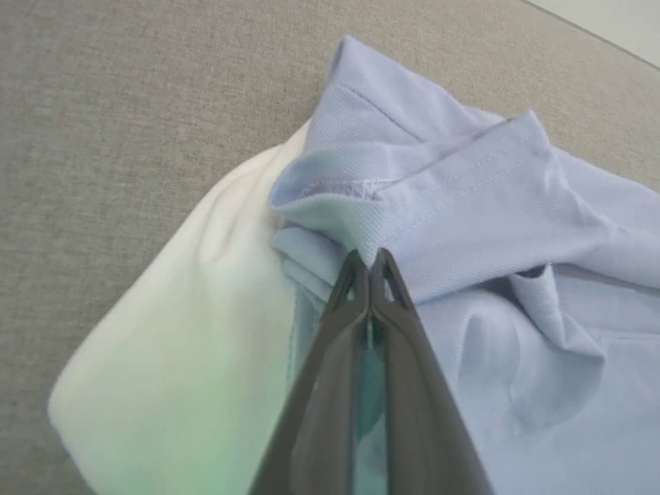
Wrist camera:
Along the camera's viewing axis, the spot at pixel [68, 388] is 10.8 cm out.
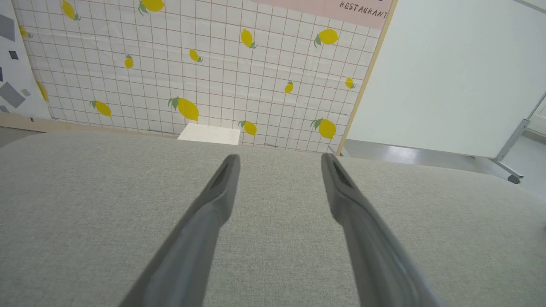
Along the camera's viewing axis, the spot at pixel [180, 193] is 25.2 cm out.
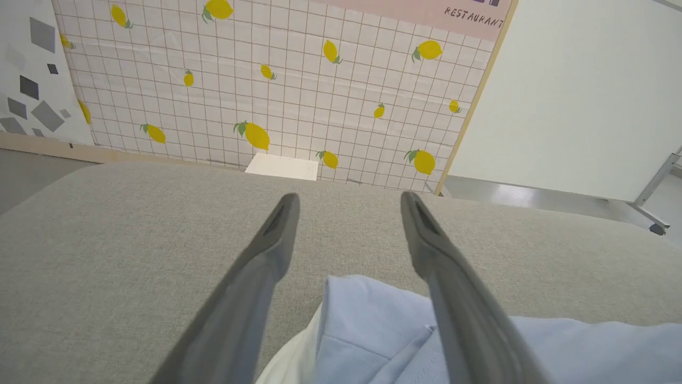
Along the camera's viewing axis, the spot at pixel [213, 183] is 36.0 cm out.
